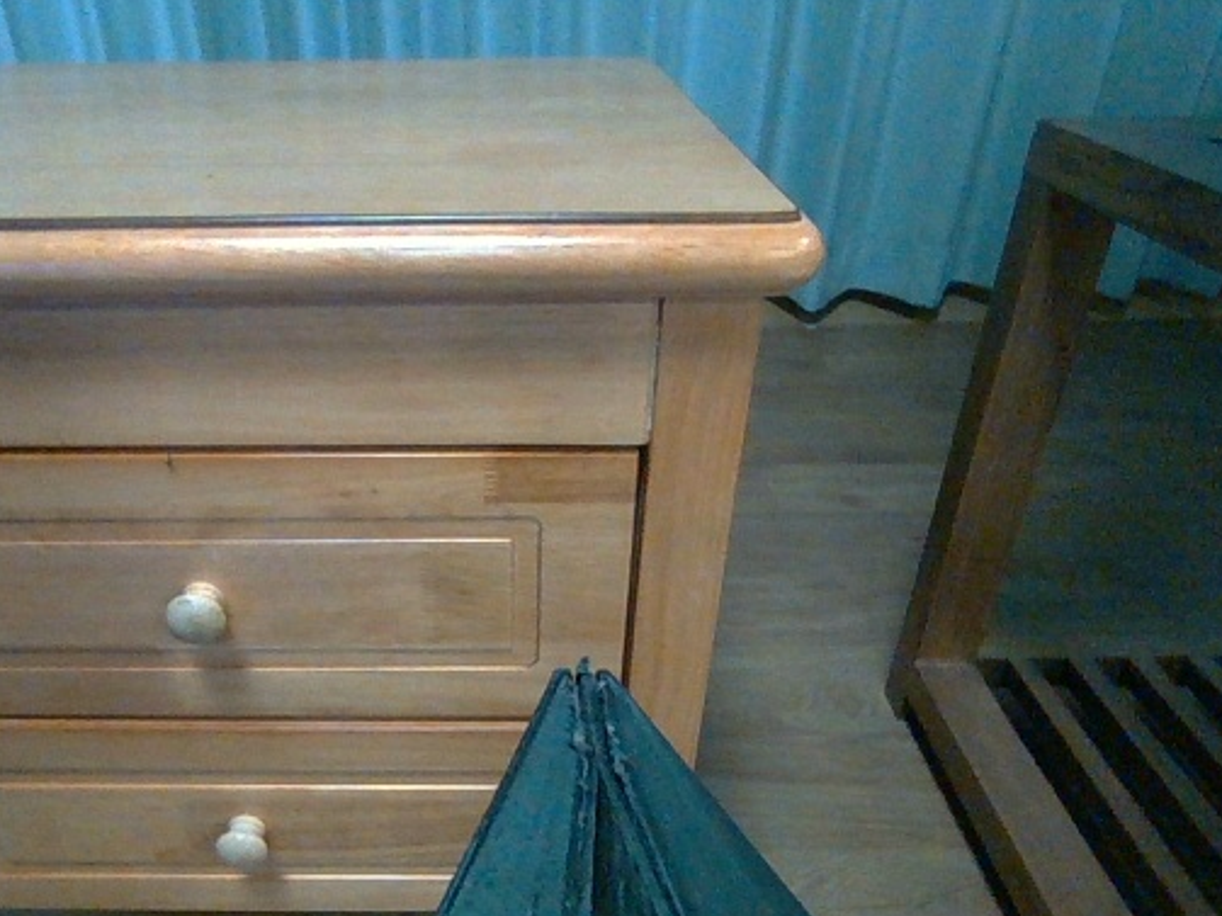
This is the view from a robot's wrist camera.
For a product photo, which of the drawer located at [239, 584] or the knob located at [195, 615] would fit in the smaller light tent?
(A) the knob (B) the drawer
(A)
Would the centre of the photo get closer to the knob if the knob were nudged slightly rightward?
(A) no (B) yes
(B)
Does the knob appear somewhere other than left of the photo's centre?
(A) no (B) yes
(A)
